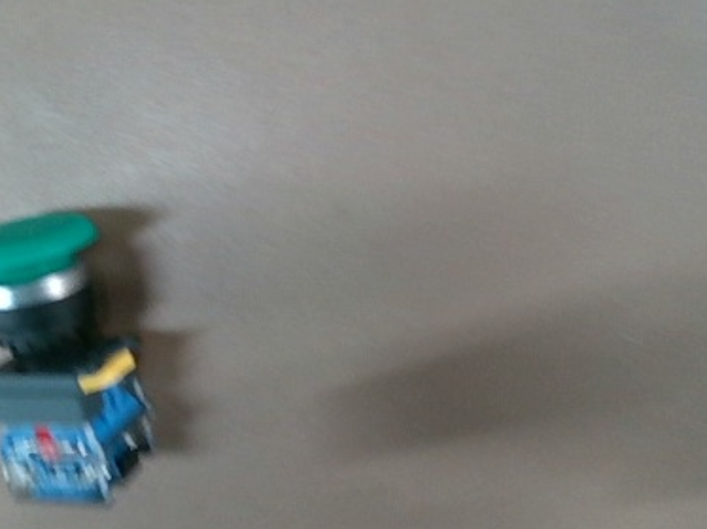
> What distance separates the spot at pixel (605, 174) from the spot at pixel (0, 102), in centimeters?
~16.1 cm.
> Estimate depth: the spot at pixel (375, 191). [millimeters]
~183 mm.
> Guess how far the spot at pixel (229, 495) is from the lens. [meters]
~0.217 m.
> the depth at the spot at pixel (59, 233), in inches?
~7.4 in.
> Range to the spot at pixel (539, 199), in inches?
~6.8 in.
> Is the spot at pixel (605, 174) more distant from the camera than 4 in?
Yes.
